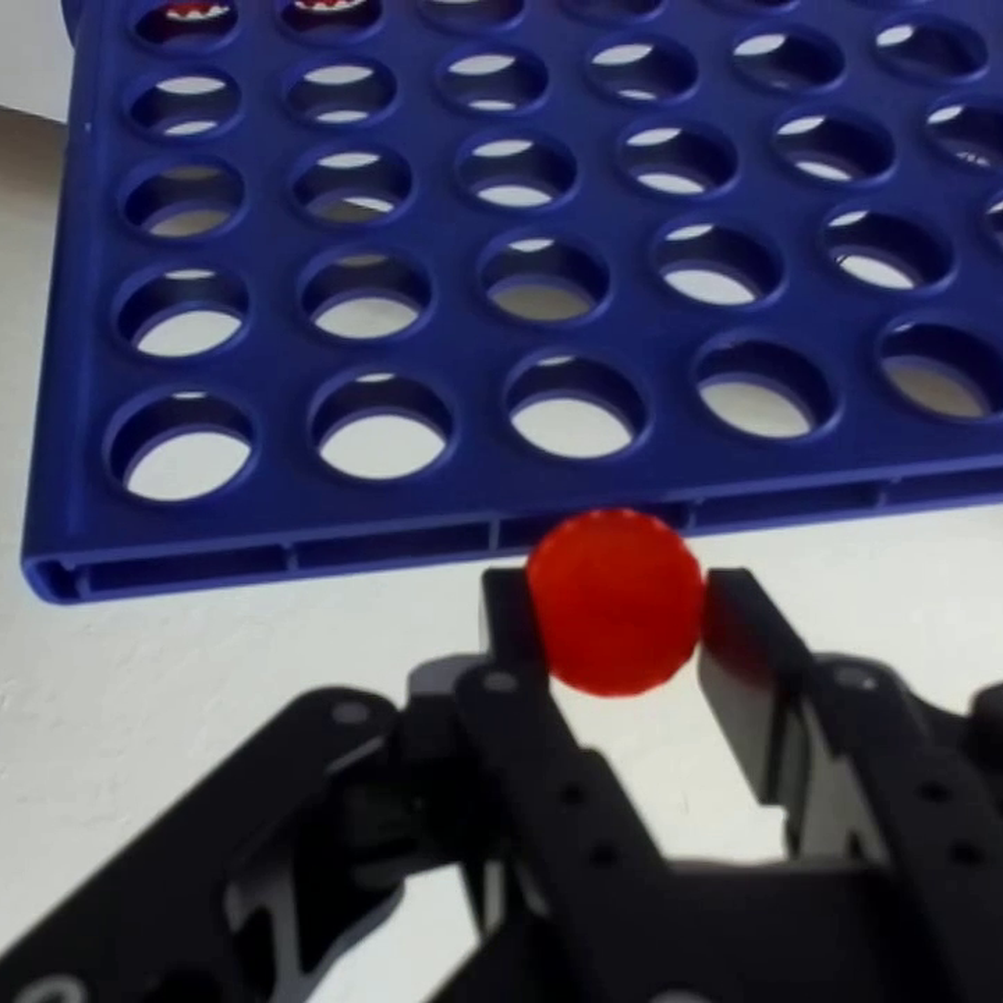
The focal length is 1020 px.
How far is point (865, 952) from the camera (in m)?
0.09
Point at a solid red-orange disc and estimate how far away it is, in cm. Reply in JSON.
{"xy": [616, 582], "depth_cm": 16.0}
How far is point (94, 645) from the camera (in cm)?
32.6
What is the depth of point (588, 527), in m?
0.16
